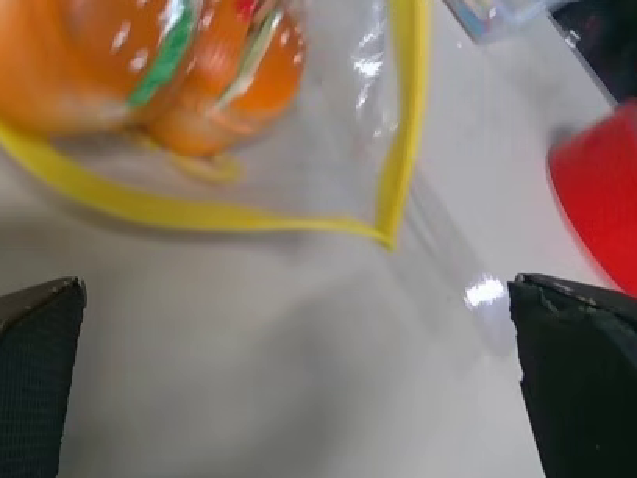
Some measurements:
Operator: Depth check: is the spot at 297,467 in front of the spot at 128,470 from the camera's point of view? Yes or no?
Robot: No.
